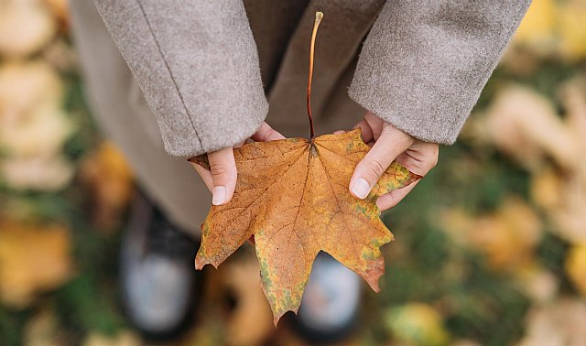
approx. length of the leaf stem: 100 mm
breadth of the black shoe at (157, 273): 96 mm
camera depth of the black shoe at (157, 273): 1190 mm
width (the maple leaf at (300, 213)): 185 mm
